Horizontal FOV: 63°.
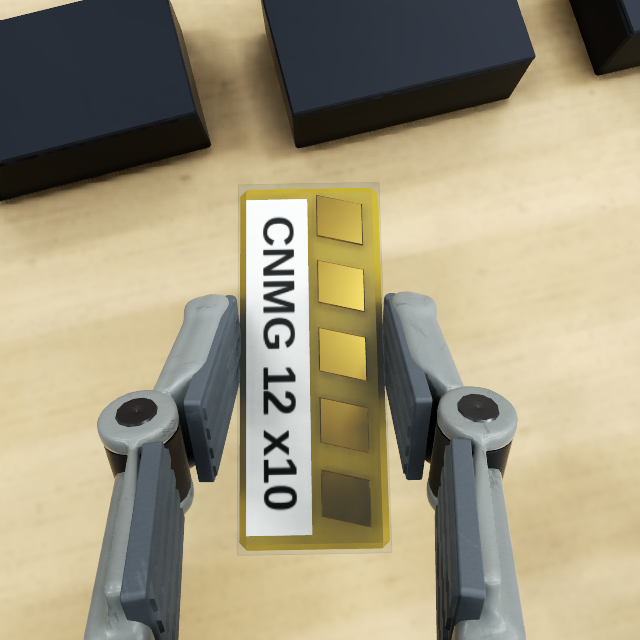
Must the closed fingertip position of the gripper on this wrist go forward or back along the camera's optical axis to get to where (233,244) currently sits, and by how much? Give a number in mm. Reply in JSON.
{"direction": "forward", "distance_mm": 93}

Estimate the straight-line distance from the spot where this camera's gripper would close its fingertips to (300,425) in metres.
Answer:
0.02

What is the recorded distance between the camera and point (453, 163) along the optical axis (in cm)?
23.4

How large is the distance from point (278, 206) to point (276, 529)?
8.7 cm

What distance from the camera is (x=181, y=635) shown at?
0.680ft

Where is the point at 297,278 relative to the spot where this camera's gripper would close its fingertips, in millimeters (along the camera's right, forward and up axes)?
(-4, 8, 22)

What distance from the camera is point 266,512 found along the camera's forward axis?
0.445ft

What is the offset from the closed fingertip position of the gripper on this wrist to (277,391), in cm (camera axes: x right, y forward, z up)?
(-0.9, 0.4, -0.9)

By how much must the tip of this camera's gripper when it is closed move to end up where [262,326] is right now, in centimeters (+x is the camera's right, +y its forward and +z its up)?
(-1.3, 0.6, 0.9)

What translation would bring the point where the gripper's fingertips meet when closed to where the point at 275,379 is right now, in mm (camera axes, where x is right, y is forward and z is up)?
(-10, 4, -5)

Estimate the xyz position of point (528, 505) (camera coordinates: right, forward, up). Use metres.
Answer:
(0.085, 0.214, -0.076)

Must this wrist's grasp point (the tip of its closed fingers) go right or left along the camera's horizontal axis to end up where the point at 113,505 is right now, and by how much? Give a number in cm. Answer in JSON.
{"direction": "left", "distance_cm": 3.4}

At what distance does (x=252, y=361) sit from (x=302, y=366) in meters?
0.01

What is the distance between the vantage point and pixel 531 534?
8.35 inches

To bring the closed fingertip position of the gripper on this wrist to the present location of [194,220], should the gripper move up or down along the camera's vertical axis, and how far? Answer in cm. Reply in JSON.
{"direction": "up", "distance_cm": 5.4}

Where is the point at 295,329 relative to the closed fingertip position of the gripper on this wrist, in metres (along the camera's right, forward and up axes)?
(-0.004, 0.006, 0.008)

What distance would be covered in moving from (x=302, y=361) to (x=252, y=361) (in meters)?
0.01

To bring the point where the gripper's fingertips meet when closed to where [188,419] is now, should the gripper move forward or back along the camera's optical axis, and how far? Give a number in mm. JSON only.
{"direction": "back", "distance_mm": 29}

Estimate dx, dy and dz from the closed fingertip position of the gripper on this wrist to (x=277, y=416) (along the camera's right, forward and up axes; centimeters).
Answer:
(-0.9, 0.3, -1.5)

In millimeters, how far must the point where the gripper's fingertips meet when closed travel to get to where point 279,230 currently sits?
38
